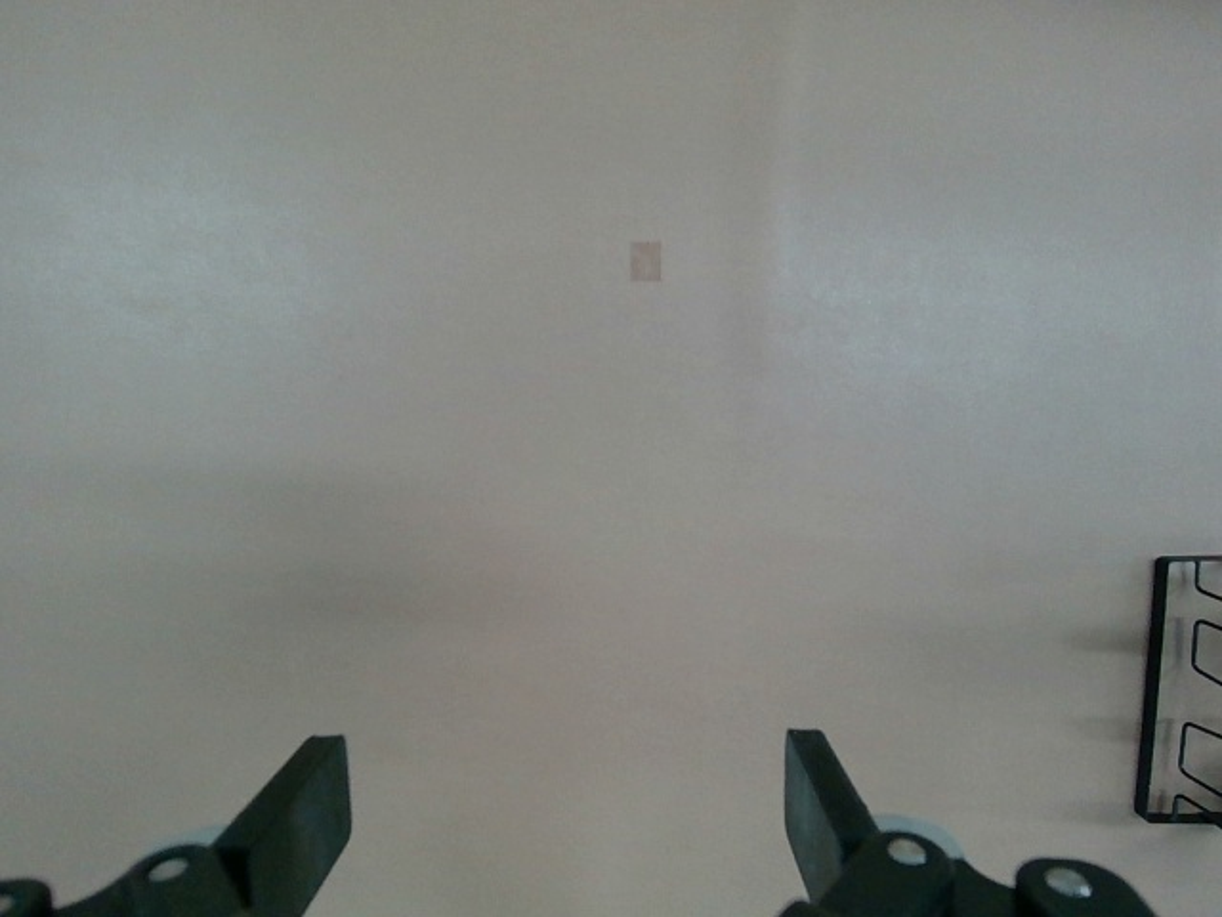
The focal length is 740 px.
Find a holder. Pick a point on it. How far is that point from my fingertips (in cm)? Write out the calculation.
Where the fingertips would meet: at (570, 746), depth ≈ 16.4 cm
Holder: at (1184, 690), depth ≈ 61.0 cm
Forward = object depth - fingertip depth = 61.0 - 16.4 = 44.6 cm
Right of the fingertips ≈ 48.3 cm
Down from the fingertips ≈ 12.4 cm
Distance = √(forward² + right² + down²) = √(44.6² + 48.3² + 12.4²) = 66.9 cm
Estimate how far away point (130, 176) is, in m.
0.55
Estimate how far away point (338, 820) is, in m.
0.14
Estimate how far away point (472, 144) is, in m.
0.55
